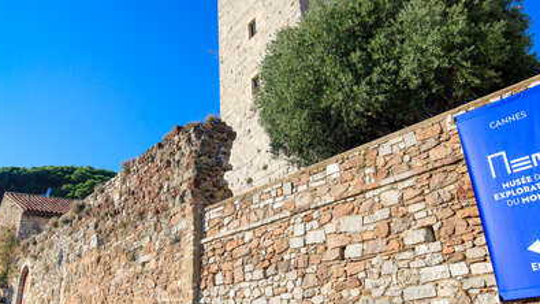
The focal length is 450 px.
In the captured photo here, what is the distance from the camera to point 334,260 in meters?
5.60

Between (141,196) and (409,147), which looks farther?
(141,196)

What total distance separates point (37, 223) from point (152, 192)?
14.6m

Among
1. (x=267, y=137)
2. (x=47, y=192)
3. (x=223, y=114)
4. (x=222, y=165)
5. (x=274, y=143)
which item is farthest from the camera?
(x=47, y=192)

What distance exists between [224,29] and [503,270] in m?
16.2

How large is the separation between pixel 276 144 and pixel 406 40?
444cm

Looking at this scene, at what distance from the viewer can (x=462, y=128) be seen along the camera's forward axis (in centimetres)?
480

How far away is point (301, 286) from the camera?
586 cm

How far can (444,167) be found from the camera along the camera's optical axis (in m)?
4.85

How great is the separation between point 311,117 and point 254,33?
7311 millimetres

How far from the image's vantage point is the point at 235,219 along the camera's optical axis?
23.4ft

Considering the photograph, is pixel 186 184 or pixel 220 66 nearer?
pixel 186 184

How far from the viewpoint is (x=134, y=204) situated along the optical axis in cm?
955

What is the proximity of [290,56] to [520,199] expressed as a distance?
7.58 m

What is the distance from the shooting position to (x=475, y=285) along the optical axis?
436 cm

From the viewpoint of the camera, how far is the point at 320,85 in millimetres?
10435

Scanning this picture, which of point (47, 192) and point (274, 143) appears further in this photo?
point (47, 192)

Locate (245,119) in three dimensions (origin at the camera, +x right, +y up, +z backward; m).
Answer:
(-0.87, 1.16, -16.04)

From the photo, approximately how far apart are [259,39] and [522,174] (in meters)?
13.0

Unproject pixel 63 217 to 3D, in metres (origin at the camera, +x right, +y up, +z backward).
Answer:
(-5.93, -1.86, -13.23)

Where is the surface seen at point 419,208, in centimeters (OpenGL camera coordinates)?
(166, -63, -494)

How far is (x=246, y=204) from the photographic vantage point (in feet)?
23.1

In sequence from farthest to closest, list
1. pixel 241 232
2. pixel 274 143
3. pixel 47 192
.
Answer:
pixel 47 192
pixel 274 143
pixel 241 232
